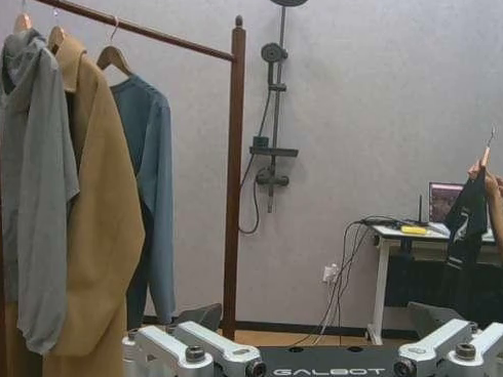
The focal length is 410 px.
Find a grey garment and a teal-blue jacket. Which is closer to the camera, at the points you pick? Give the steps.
Grey garment: pixel (37, 182), depth ≈ 89.2 cm
Teal-blue jacket: pixel (151, 186), depth ≈ 107.3 cm
Compare the depths: 89.2 < 107.3
Closer: grey garment
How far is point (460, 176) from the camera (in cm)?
244.6
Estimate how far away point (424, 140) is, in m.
2.43
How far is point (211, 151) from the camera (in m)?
2.40
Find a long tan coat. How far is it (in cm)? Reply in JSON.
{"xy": [93, 234], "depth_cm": 91.6}
